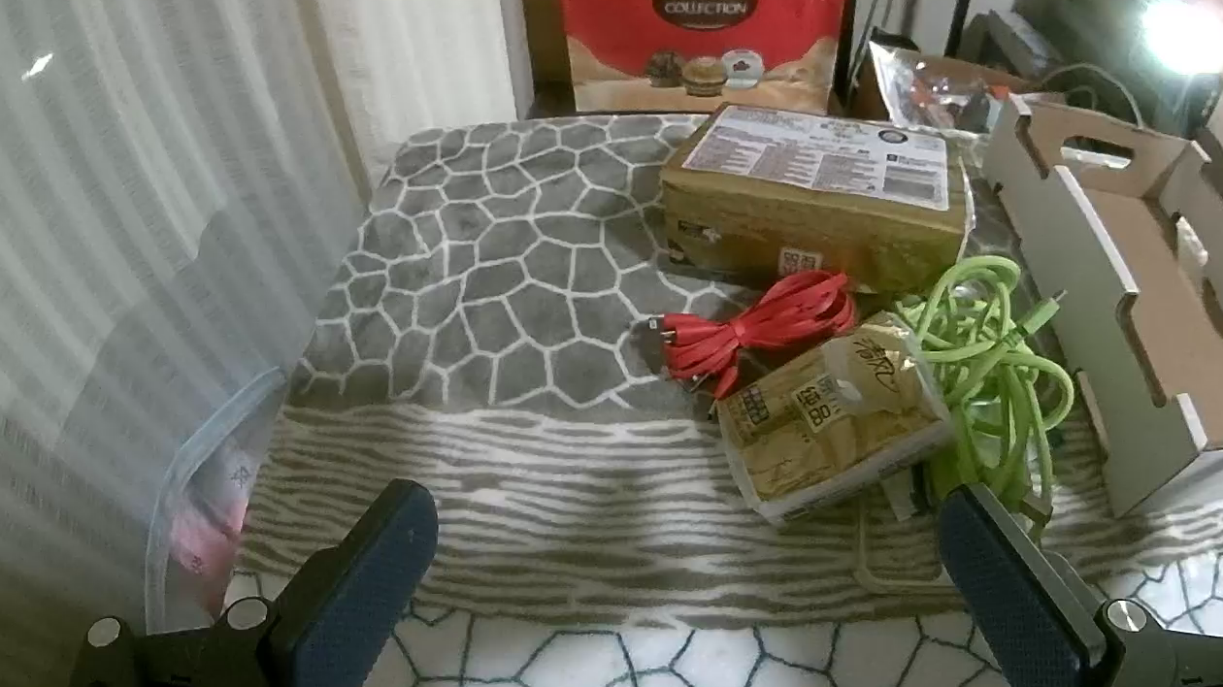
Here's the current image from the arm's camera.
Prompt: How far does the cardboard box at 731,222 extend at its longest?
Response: It's about 12.9 centimeters long.

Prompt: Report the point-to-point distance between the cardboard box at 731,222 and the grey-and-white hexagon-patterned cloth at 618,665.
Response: My estimate is 18.2 centimeters.

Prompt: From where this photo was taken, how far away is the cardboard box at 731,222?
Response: It's 25.6 centimeters away.

